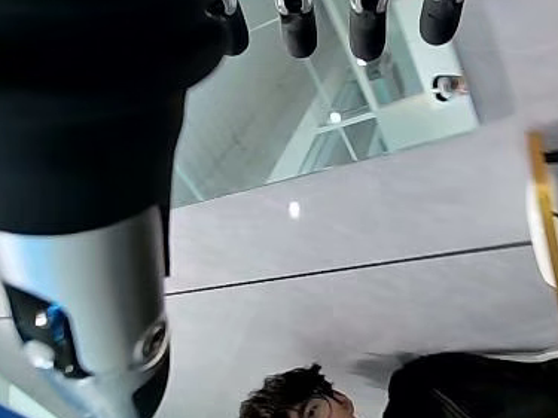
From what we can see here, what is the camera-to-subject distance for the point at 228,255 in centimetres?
85.7

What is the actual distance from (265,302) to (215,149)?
310mm

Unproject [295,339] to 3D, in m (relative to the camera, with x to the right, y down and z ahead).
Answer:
(0.033, 0.249, 0.903)

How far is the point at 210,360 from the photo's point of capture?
106.1 centimetres

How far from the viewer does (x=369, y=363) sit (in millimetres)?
844

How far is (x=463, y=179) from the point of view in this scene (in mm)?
577

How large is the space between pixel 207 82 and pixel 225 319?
1.603 ft

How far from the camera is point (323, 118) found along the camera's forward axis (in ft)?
2.049

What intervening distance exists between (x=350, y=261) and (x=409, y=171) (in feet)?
0.636

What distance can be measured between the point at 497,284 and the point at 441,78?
1.009ft

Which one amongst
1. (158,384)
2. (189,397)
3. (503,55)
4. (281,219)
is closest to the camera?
(158,384)

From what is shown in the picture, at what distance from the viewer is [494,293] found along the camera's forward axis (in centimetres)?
64.7

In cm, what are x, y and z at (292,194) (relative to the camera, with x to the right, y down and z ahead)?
(2.1, -2.3, 71.9)

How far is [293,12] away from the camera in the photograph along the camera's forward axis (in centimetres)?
18.0

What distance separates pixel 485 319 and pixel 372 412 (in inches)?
13.96

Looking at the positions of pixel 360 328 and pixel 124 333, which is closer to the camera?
pixel 124 333

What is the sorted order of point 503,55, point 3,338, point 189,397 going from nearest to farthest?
point 503,55, point 189,397, point 3,338

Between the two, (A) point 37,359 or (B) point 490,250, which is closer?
(A) point 37,359

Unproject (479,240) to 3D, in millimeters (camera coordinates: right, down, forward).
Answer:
(273, 43, 613)

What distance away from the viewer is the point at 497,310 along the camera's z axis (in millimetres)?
659

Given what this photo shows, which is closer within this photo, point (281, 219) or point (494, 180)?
point (494, 180)

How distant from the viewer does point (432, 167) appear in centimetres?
59.0

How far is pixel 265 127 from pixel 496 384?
1.683 feet
